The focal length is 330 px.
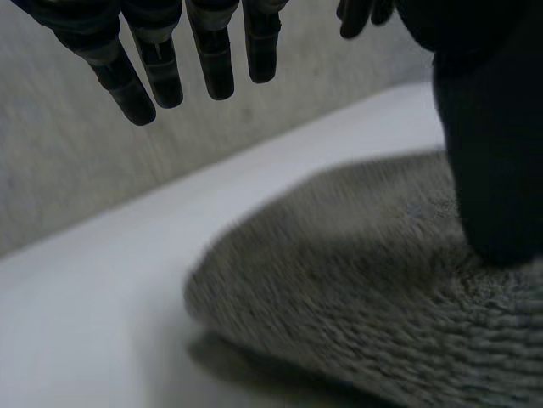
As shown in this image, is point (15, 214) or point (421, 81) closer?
point (15, 214)

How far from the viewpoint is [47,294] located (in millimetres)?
347

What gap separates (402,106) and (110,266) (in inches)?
25.05

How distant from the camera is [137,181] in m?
0.602

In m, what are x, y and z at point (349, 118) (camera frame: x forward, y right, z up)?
(0.727, 0.170, 0.193)

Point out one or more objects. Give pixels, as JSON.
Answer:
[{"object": "towel", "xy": [356, 297]}]

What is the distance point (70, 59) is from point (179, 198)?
27.5 cm

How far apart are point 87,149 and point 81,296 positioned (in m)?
0.314

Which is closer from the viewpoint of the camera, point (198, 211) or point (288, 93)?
point (198, 211)

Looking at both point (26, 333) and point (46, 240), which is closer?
point (26, 333)

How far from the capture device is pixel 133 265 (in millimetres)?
355

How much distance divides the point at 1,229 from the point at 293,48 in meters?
0.639

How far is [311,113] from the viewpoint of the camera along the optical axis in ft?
2.556

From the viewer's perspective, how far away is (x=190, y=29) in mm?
600

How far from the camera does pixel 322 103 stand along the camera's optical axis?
791 millimetres

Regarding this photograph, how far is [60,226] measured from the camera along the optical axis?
550 millimetres

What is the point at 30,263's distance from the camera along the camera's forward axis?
1.493 feet

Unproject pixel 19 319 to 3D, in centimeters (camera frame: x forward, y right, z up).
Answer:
(31.5, -24.2, -10.7)
